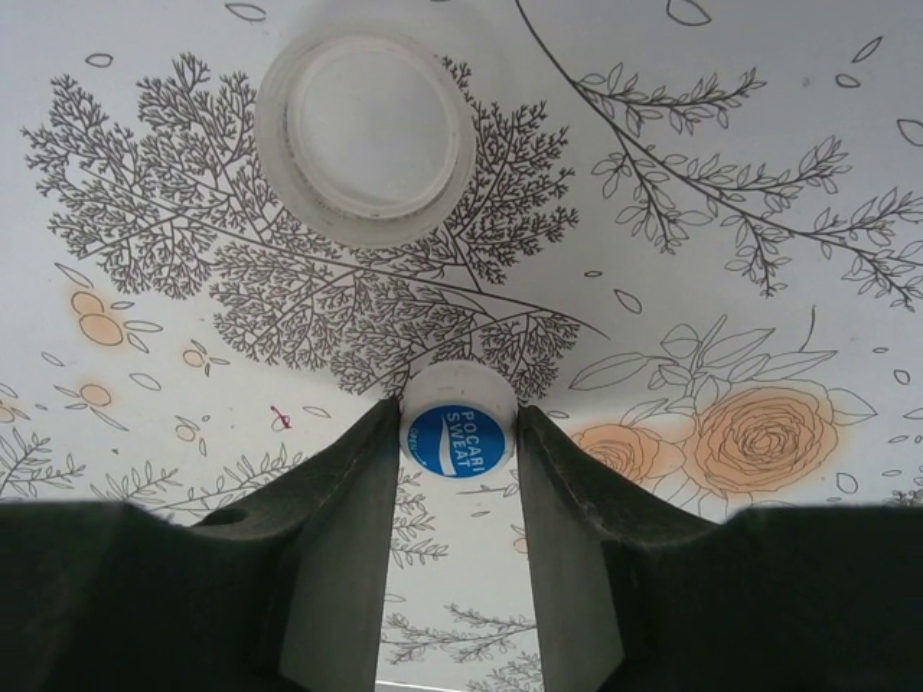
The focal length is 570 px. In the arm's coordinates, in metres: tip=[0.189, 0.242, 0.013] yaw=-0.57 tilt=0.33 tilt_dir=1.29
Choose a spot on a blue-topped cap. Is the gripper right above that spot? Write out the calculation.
Blue-topped cap: pixel (457, 437)
Spot straight below the gripper: (457, 416)
Error right in the picture ≈ 0.002 m
Error up in the picture ≈ 0.001 m
Picture right, in the arm's axes = (cos(yaw), sin(yaw)) = (cos(-0.57), sin(-0.57)) = (0.842, -0.540)
Picture up, in the arm's axes = (-sin(yaw), cos(yaw)) = (0.540, 0.842)
Move = error right × picture right + error up × picture up = 0.002 × (0.842, -0.540) + 0.001 × (0.540, 0.842) = (0.002, 0.000) m
Target = tip + move = (0.189, 0.242) + (0.002, 0.000) = (0.191, 0.242) m
Length of the move = √(0.002² + 0.000²) = 0.002 m
Lined up (within 0.02 m)? 0.002 < 0.02, so yes
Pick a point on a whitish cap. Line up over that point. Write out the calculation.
Whitish cap: pixel (364, 140)
Spot straight below the gripper: (457, 416)
Error right in the picture ≈ -0.019 m
Error up in the picture ≈ 0.069 m
Picture right, in the arm's axes = (cos(yaw), sin(yaw)) = (cos(-0.57), sin(-0.57)) = (0.842, -0.540)
Picture up, in the arm's axes = (-sin(yaw), cos(yaw)) = (0.540, 0.842)
Move = error right × picture right + error up × picture up = -0.019 × (0.842, -0.540) + 0.069 × (0.540, 0.842) = (0.021, 0.068) m
Target = tip + move = (0.189, 0.242) + (0.021, 0.068) = (0.210, 0.310) m
Length of the move = √(0.021² + 0.068²) = 0.071 m
Lined up already (within 0.02 m)? 0.071 ≥ 0.02, so no
